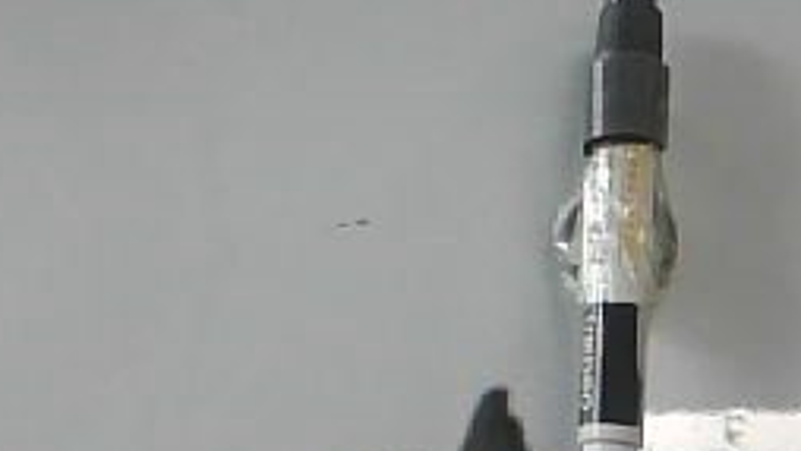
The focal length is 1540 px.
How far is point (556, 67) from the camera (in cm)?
39.0
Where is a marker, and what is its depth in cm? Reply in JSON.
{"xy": [616, 238], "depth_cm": 35.4}
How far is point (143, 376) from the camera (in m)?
0.374
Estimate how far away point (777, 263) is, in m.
0.380
